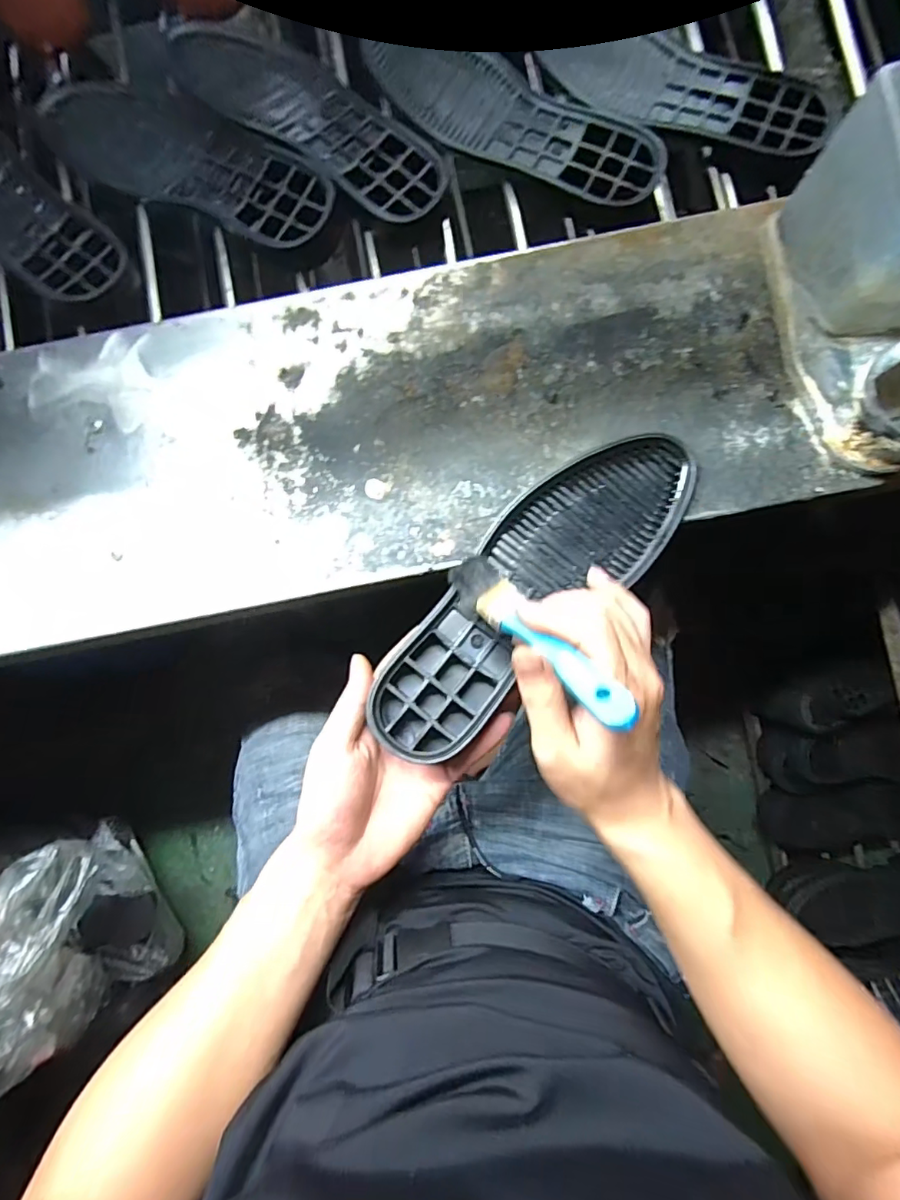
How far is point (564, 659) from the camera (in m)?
0.299
